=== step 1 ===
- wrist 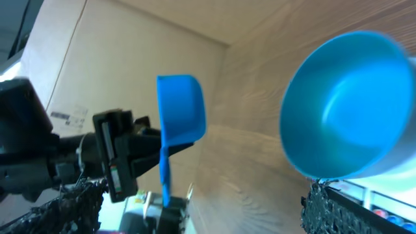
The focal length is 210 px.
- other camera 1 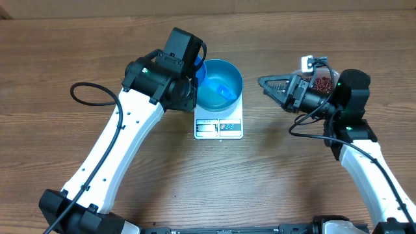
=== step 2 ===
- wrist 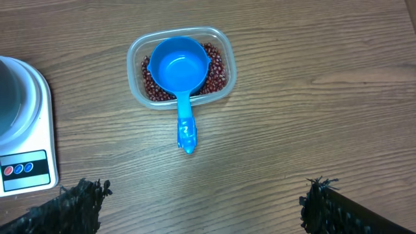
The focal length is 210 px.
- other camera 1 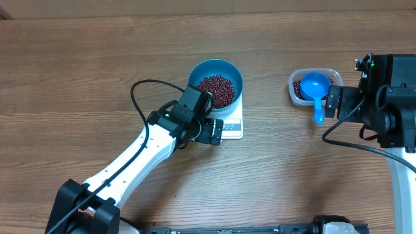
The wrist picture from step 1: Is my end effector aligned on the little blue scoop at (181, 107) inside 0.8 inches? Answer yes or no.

no

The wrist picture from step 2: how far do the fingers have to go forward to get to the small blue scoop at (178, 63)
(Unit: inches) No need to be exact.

11 inches

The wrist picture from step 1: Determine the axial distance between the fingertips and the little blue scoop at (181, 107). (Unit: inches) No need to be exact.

5 inches

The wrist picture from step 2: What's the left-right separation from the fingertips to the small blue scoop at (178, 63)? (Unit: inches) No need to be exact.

left: 2 inches

